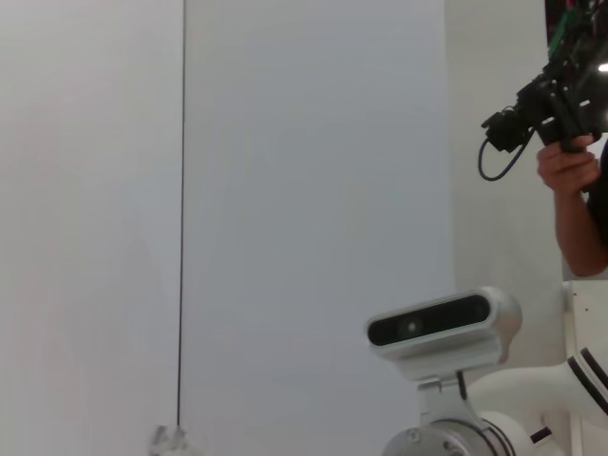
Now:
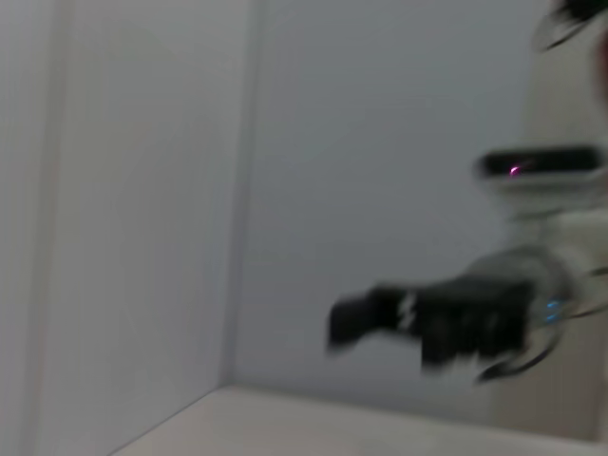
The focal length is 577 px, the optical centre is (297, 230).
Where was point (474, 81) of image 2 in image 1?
[412, 204]
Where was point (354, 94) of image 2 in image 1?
[297, 220]
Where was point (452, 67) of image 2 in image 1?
[390, 192]
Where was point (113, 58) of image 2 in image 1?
[44, 207]
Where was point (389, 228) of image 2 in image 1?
[341, 355]
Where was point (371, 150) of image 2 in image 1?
[317, 275]
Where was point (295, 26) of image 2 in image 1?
[235, 156]
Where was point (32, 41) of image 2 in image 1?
out of view
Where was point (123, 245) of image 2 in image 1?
[53, 406]
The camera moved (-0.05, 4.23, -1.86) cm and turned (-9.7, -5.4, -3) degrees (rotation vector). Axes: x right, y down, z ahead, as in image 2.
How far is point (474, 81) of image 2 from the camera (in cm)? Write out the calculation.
In image 1: (412, 204)
Lens distortion: small
Corrected for the turn = (412, 204) rotated by (9.7, 5.4, 3) degrees = (477, 110)
Disparity in y = 110 - 81 = 29 px
Pixels from centre = 110 - 230 = -120 px
Depth = (focal length * move down - pixels from centre * move ahead) / disparity = (577 * 4.23 - (-120) * (-1.86)) / 29 = (2440.71 - 223.2) / 29 = 2217.51 / 29 = 76.5 cm
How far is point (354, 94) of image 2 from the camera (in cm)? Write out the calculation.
In image 1: (297, 220)
Lens distortion: small
Corrected for the turn = (297, 220) rotated by (9.7, 5.4, 3) degrees = (355, 122)
Disparity in y = 122 - 94 = 28 px
Pixels from centre = 122 - 230 = -108 px
Depth = (focal length * move down - pixels from centre * move ahead) / disparity = (577 * 4.23 - (-108) * (-1.86)) / 28 = (2440.71 - 200.88) / 28 = 2239.83 / 28 = 80.0 cm
